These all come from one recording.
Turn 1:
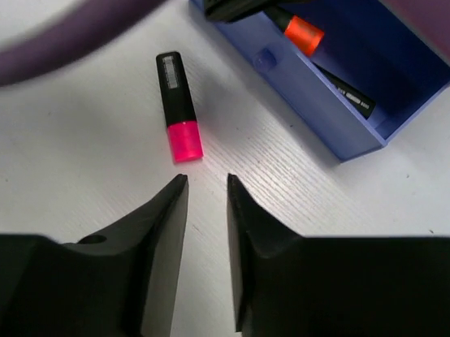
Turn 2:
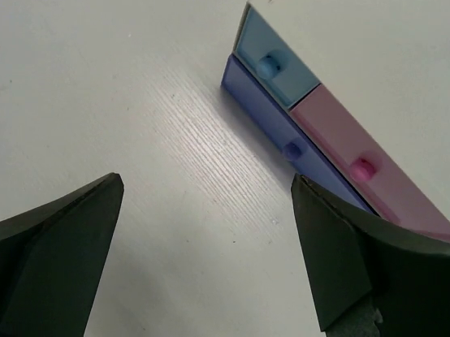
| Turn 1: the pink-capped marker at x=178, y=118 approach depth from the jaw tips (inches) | 4.5 |
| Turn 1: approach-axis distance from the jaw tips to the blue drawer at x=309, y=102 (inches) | 4.5 |
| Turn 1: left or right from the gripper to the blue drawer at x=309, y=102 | right |
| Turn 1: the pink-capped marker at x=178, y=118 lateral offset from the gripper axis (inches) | 1.2 to the left |
